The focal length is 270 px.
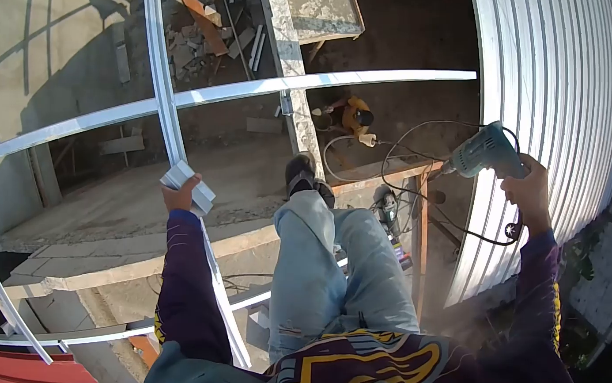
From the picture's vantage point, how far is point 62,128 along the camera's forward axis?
1.693ft

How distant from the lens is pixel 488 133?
43.9 cm

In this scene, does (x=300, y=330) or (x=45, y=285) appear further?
(x=45, y=285)

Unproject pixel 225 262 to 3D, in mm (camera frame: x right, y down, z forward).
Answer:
(-472, 435, 1539)

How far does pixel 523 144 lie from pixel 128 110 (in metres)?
2.98

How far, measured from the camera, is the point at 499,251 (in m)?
2.46

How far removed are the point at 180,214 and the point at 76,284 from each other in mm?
881

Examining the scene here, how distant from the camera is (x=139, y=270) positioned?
943 millimetres

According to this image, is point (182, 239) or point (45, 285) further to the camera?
point (45, 285)

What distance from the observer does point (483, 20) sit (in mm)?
1380

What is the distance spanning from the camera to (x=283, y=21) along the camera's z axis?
0.95 m

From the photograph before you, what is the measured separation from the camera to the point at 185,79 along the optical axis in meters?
3.91

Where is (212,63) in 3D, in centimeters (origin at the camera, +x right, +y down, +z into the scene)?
(-146.5, -201.4, 376.1)

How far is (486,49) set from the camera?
150.4 cm

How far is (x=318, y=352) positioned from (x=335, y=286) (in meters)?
0.25

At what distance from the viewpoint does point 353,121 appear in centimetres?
301.3

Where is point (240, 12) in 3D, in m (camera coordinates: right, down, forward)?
(-0.997, -2.849, 3.553)

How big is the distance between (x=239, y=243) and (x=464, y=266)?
254.8 centimetres

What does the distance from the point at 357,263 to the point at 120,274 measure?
958 millimetres

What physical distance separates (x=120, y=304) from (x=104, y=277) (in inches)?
39.34
